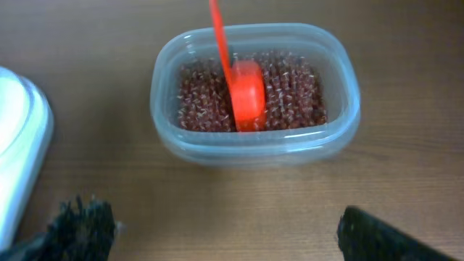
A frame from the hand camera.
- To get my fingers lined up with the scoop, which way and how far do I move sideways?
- Right: 0.4 in
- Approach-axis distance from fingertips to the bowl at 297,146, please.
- 3.0 in
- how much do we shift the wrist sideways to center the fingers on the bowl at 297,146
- Right: 1.9 in
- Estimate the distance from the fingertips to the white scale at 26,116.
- 9.9 in
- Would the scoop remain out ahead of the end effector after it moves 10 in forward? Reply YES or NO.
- NO
